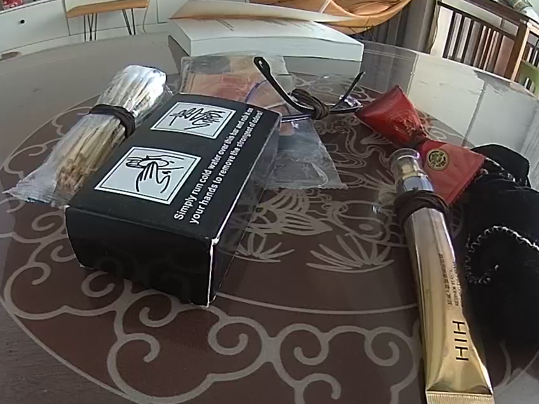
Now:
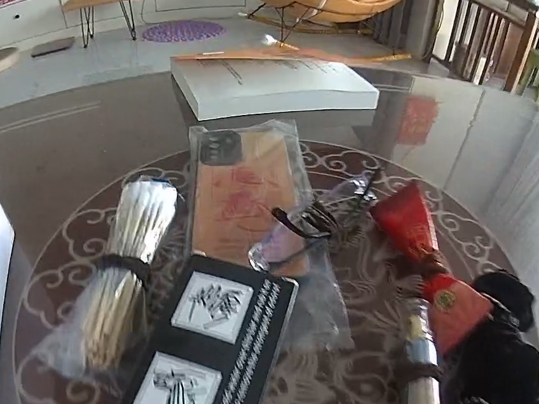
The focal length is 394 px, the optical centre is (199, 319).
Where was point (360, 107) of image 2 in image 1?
[346, 58]
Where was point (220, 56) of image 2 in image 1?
[215, 15]
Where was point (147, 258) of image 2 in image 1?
[131, 112]
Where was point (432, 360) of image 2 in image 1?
[433, 192]
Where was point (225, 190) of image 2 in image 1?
[213, 86]
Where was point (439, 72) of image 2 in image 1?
hidden
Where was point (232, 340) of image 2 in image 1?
[213, 136]
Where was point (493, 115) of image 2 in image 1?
[478, 83]
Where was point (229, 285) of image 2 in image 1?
[212, 108]
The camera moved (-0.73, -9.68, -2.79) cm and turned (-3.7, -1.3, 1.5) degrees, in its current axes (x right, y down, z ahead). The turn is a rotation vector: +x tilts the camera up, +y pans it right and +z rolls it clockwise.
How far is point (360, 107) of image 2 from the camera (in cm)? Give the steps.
Match in image 1: (346, 58)
Lens distortion: too large to triangulate
Estimated depth ≈ 36.1 cm
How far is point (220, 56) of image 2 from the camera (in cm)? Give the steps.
Match in image 1: (215, 15)
Lens distortion: too large to triangulate
Estimated depth ≈ 36.6 cm
